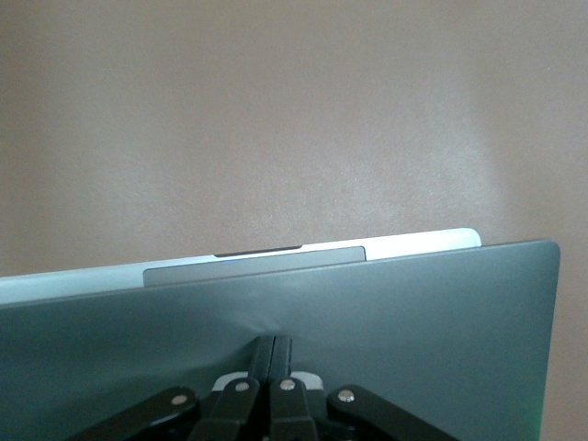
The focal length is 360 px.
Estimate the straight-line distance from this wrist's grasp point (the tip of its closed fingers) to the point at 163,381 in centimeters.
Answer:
5.7

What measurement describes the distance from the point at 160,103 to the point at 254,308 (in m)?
0.138

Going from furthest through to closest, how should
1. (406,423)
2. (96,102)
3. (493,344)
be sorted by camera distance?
1. (96,102)
2. (493,344)
3. (406,423)

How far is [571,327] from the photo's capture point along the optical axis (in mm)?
251

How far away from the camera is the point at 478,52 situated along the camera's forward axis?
25.9cm

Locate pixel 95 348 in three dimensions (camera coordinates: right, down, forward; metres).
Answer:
(-0.096, 0.059, 0.168)

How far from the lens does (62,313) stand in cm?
16.5

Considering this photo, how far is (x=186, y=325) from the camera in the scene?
170 mm

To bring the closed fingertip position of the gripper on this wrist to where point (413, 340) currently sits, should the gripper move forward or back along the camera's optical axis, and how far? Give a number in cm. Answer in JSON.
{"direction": "forward", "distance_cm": 1.9}

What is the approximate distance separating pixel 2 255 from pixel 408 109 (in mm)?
263

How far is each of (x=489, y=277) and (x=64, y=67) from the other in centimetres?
26.8

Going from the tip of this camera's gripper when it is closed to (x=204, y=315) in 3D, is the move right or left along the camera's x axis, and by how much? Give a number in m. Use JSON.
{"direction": "left", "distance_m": 0.034}

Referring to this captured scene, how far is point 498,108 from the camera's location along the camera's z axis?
0.844 feet

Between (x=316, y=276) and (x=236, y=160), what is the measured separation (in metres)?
0.093

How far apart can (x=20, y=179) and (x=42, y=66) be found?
0.223ft

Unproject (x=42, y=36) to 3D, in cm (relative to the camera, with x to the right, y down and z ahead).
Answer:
(-15.0, -11.1, 20.9)

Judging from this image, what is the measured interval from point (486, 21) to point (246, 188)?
219mm

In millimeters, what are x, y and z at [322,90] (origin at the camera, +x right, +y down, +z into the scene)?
(17, -89, 235)

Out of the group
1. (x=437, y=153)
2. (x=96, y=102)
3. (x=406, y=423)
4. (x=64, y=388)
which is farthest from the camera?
(x=437, y=153)

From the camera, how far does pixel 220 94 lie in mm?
224

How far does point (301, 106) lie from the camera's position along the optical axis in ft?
0.761

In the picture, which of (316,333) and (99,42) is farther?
(99,42)

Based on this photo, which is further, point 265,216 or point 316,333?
point 265,216

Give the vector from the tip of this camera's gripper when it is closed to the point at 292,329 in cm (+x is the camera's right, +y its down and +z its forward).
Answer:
(0.8, -1.0, 1.2)

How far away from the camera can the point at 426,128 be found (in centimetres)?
24.6

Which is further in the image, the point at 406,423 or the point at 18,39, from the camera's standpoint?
the point at 18,39

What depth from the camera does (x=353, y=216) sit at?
23.1 cm
